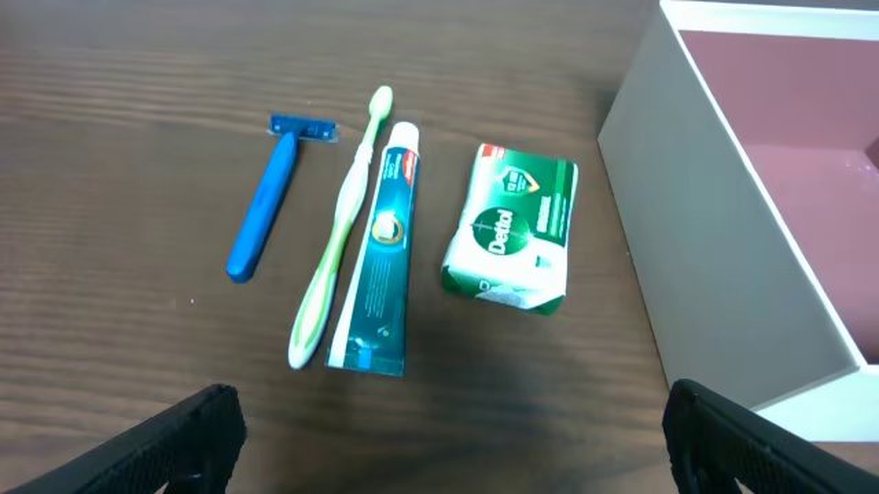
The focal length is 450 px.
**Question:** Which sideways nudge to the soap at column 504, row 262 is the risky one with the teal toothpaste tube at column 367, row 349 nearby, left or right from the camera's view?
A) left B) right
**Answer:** A

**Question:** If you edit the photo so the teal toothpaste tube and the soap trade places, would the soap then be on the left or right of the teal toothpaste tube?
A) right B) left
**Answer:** B

